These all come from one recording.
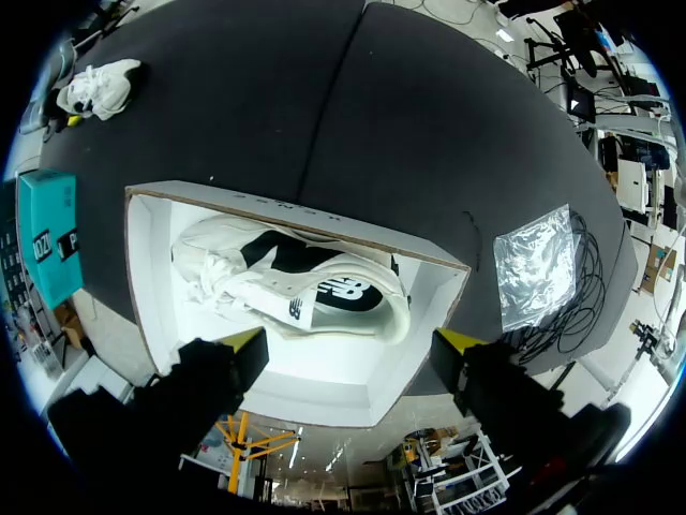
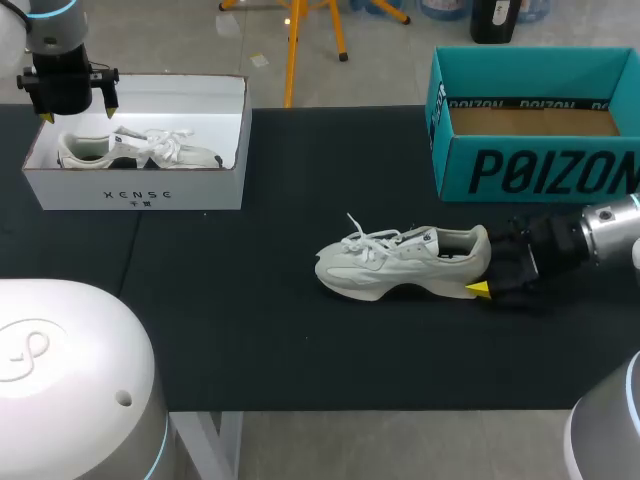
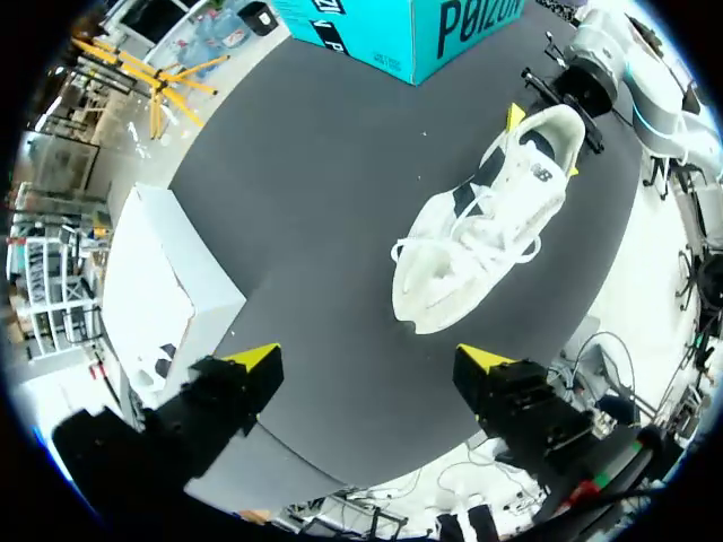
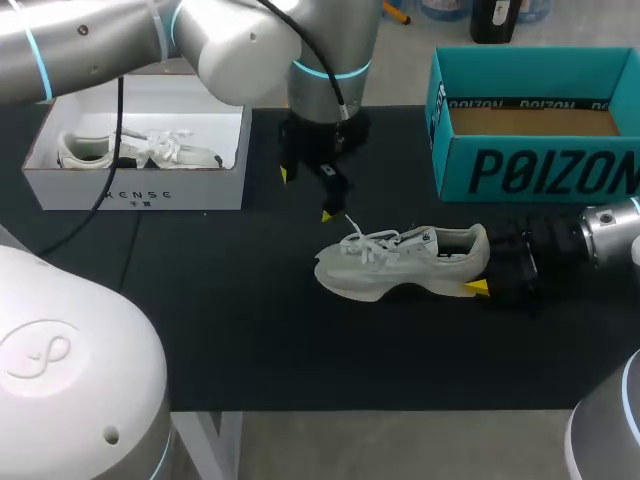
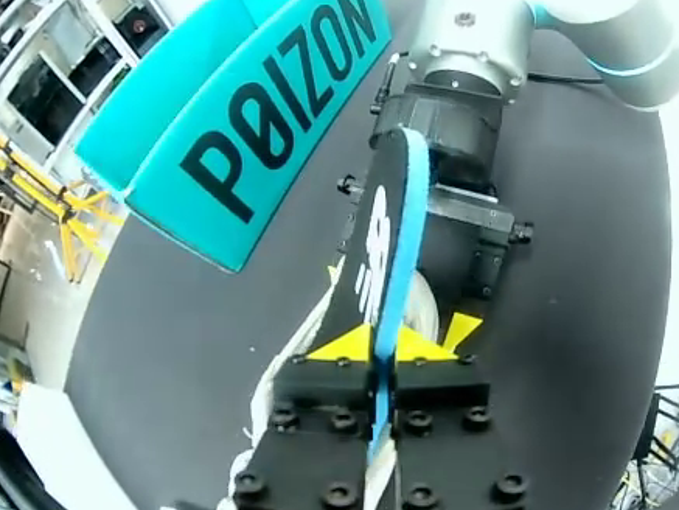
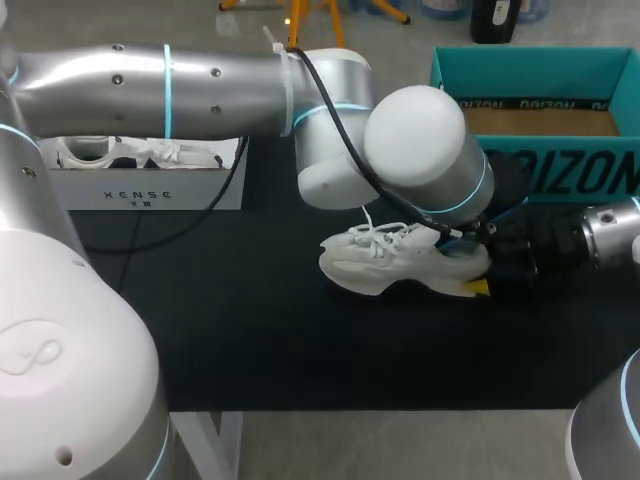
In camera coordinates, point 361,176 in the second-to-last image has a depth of 0.33 m.
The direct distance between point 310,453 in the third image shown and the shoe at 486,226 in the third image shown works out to 0.43 m.
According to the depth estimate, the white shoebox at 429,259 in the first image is 0.20 m from the camera.
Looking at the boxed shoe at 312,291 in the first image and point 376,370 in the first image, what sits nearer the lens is the boxed shoe at 312,291 in the first image.
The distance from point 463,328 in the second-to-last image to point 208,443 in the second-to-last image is 0.28 m.
